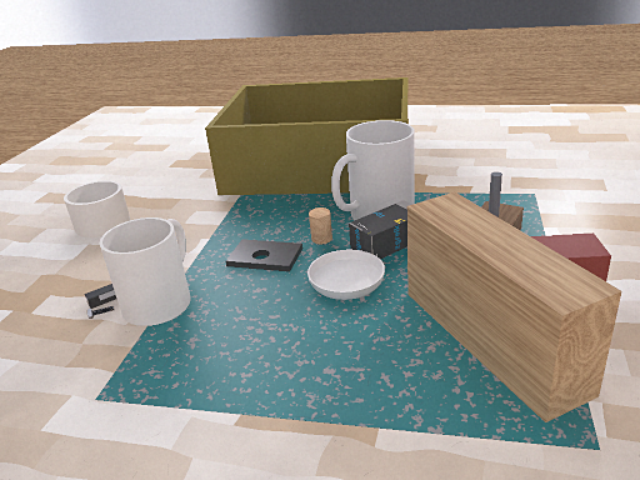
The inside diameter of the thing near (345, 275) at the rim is 8.3 cm.
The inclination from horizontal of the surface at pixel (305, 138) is 90°.
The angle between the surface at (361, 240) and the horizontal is 90°.
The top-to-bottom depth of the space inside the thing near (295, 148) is 9.9 cm.
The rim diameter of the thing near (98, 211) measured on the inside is 6.9 cm.
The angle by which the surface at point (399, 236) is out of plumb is 0°.
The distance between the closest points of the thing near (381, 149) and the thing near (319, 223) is 1.4 cm.
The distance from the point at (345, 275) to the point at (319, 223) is 8.7 cm.
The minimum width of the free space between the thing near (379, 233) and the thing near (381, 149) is 0.6 cm.
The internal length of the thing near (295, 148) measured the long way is 26.9 cm.
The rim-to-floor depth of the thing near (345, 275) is 1.1 cm.
